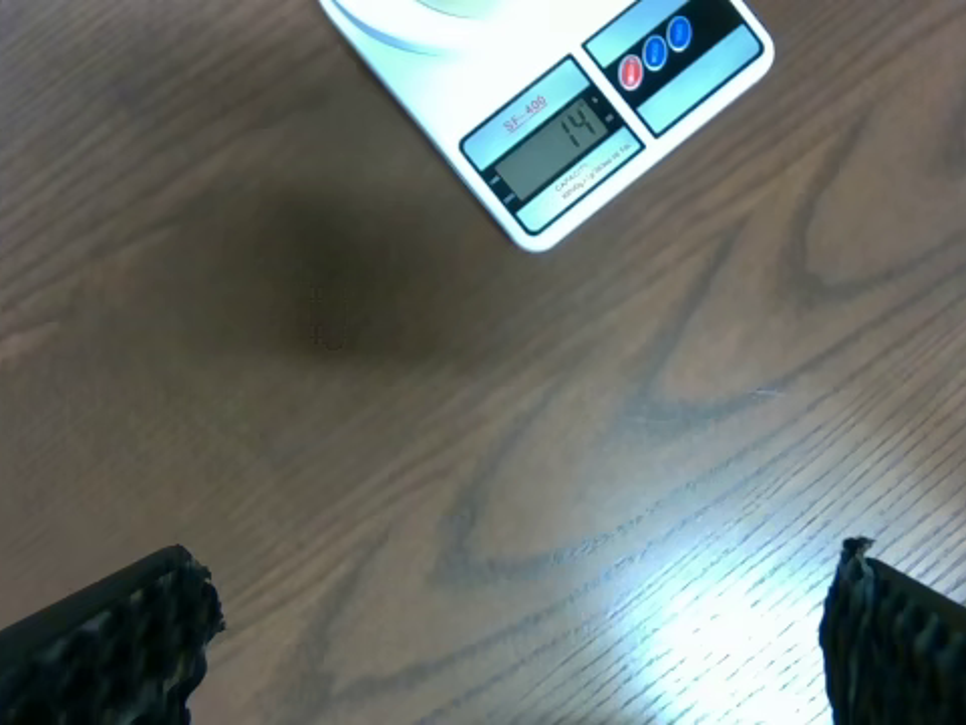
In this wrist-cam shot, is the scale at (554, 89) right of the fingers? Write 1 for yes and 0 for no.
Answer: 1
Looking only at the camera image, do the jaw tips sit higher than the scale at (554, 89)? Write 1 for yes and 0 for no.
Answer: 0
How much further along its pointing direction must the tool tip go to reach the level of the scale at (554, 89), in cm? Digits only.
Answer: 25.0
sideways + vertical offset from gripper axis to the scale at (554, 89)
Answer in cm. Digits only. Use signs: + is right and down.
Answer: (1.5, -5.3)
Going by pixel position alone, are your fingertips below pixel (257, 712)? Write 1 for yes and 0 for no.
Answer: 0
